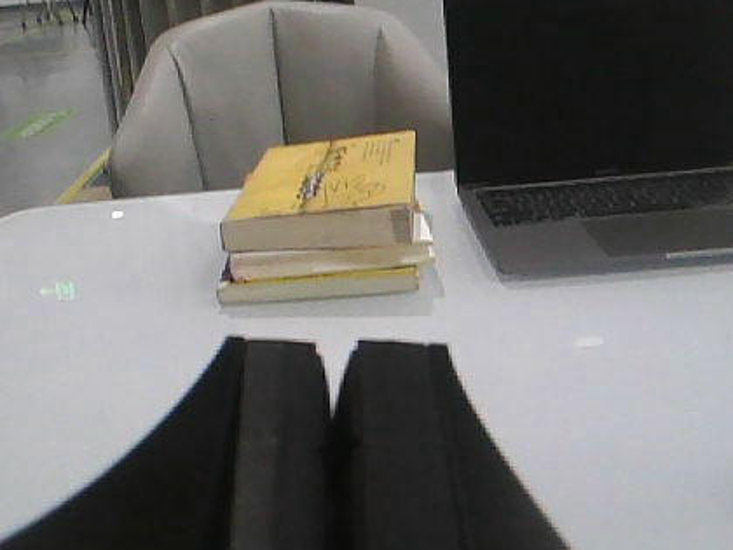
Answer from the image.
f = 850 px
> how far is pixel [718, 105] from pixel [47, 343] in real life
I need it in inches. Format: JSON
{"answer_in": 25.4}
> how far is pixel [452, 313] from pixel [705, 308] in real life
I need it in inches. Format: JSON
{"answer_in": 6.7}
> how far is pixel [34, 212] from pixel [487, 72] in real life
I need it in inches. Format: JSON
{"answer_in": 19.5}
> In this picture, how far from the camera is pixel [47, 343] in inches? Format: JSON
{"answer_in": 24.3}
